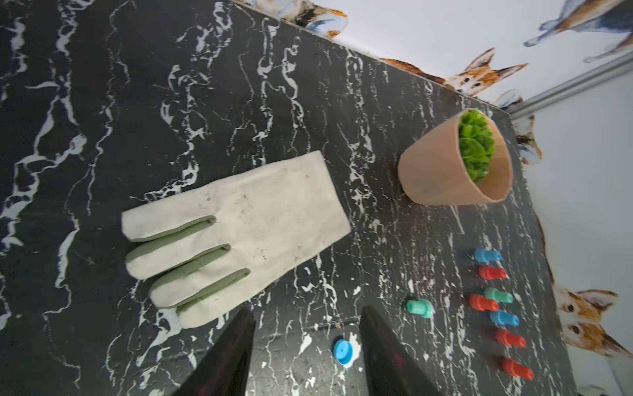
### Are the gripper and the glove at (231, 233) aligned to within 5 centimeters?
no

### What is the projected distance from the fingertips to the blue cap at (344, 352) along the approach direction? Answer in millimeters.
114 millimeters forward.

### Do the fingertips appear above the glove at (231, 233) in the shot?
No.

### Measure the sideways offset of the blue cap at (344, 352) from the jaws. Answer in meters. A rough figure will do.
Best guess: 0.05 meters to the right.

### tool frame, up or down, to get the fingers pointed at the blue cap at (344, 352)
Go down.

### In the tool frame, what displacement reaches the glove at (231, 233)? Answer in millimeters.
It's 91 millimeters to the left, 69 millimeters down and 151 millimeters forward in the gripper's frame.

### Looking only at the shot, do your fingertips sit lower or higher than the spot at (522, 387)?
The fingertips are higher in the shot.

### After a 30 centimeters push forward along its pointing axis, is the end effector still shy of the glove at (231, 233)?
no

